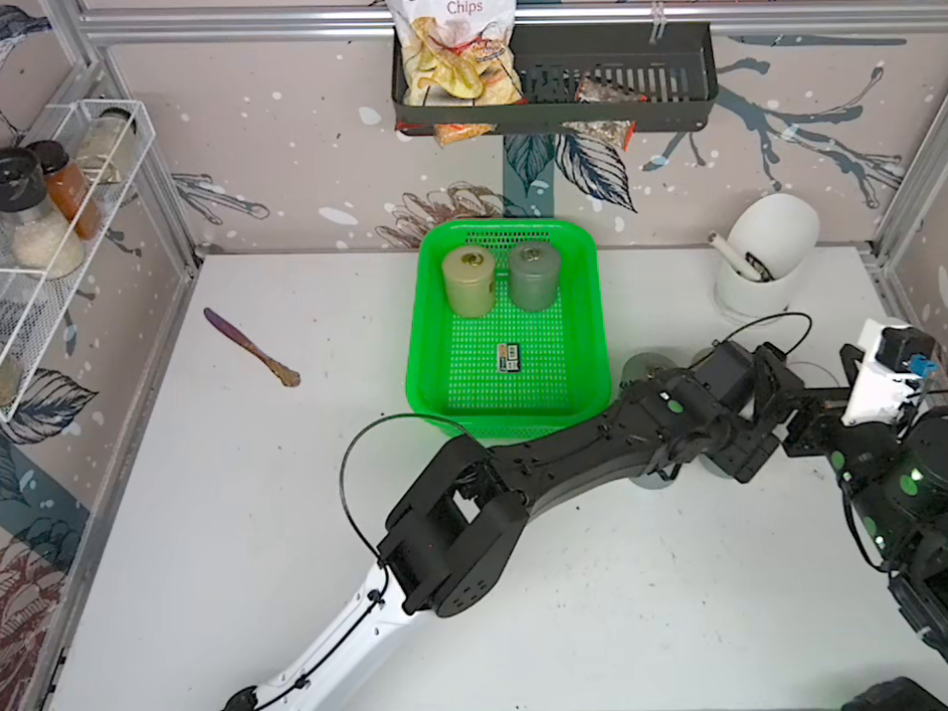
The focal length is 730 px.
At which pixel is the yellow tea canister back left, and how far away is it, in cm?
(469, 270), 108.5 cm
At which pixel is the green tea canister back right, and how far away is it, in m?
(532, 263), 1.086 m
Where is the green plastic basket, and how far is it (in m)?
(509, 337), 1.107 m
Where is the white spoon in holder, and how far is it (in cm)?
(746, 269), 106.4 cm
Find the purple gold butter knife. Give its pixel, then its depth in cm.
(289, 377), 106.6 cm
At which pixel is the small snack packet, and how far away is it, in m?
(595, 92), 0.925 m
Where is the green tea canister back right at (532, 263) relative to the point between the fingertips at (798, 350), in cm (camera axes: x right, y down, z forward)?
-24.2, -10.8, 37.9
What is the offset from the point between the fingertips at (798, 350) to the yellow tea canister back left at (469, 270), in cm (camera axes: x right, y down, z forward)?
-33.4, -9.9, 37.8
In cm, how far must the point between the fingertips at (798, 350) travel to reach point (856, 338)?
10.1
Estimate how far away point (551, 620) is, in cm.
85.0
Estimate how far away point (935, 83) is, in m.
1.076
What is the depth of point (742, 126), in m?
1.124
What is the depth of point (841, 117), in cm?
111.8
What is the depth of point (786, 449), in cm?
64.6
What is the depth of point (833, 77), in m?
1.059
